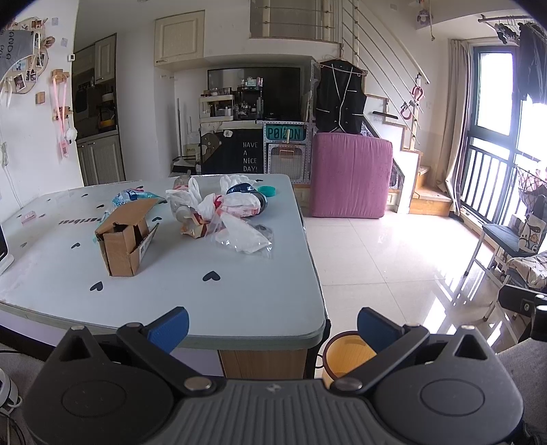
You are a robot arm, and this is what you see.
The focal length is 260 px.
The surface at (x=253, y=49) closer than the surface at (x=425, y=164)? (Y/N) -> Y.
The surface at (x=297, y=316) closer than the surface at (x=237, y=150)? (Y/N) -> Y.
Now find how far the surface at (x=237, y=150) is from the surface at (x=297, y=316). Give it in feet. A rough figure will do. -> 7
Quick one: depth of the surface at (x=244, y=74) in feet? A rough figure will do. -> 7
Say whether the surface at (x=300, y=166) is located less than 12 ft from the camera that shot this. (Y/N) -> Y.
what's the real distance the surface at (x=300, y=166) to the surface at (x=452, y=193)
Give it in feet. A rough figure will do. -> 6
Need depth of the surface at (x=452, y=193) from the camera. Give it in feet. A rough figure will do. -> 8
